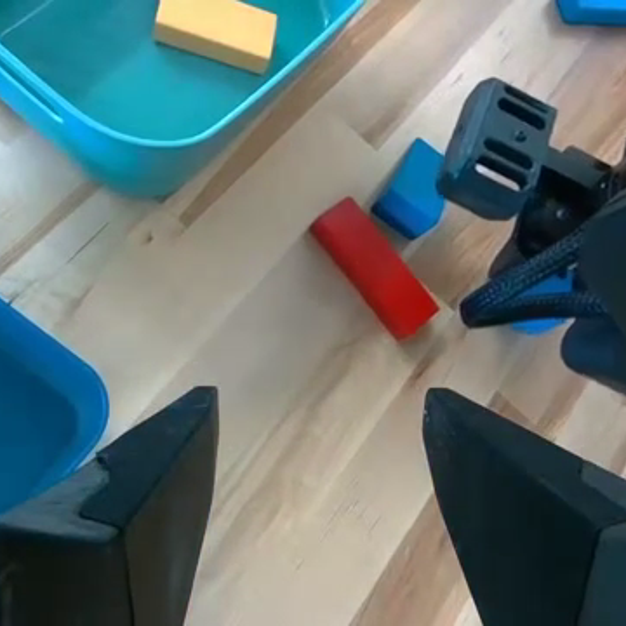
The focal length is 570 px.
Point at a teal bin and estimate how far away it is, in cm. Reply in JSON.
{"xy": [143, 105], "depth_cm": 28.5}
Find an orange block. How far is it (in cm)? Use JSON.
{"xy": [219, 28], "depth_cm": 28.8}
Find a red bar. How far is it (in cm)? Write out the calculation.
Location: (352, 240)
Edges: (329, 211), (420, 325)
Size in pixels = √((420 − 329)² + (325 − 211)²) = 146 px
Real size ≈ 7.3 cm
Depth = focal length × real size / size in pixels = 570 × 7.3 / 146 = 28.5 cm
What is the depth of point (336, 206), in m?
0.286
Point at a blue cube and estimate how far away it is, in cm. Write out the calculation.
Location: (409, 202)
Edges: (393, 176), (442, 206)
Size in pixels = √((442 − 393)² + (206 − 176)²) = 57 px
Real size ≈ 3.1 cm
Depth = focal length × real size / size in pixels = 570 × 3.1 / 57 = 31.0 cm
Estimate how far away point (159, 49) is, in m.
0.294
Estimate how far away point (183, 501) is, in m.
0.077
